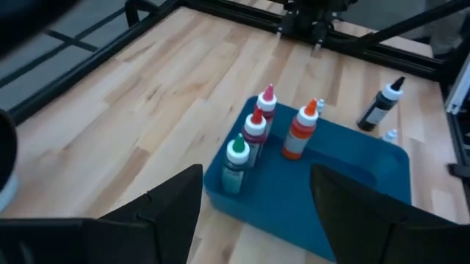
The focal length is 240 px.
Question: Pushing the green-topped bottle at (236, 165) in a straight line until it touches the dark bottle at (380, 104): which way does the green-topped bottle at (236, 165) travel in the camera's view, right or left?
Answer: right

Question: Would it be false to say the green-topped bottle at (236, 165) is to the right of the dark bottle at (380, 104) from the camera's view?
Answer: yes

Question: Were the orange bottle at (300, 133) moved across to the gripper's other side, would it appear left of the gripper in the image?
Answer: yes

